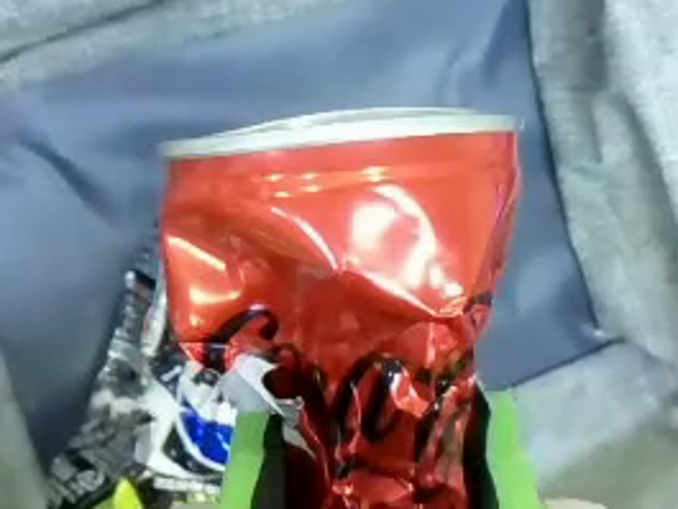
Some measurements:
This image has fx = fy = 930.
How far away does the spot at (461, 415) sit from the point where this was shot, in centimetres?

Depth: 13.7 centimetres.

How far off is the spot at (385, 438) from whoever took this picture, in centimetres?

Roughly 13.3 centimetres.

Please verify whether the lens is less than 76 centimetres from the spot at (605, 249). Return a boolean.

true

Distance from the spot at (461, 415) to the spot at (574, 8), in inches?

8.3 inches

